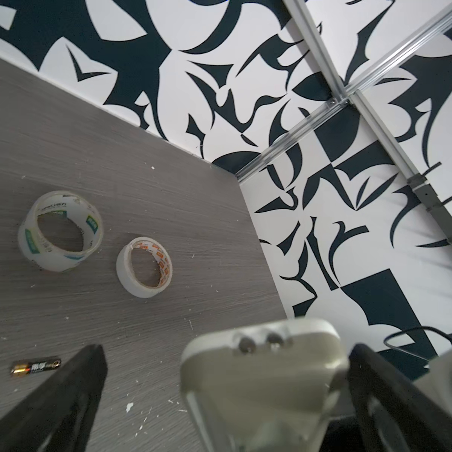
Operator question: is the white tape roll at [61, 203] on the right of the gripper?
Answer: No.
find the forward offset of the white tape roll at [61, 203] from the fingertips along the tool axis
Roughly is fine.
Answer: 0.26 m.
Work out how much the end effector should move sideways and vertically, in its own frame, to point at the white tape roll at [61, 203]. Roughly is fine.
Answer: Left by 0.22 m, down by 0.05 m.
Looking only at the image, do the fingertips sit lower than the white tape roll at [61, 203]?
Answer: Yes.
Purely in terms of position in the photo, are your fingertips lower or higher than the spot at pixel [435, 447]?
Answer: Higher.
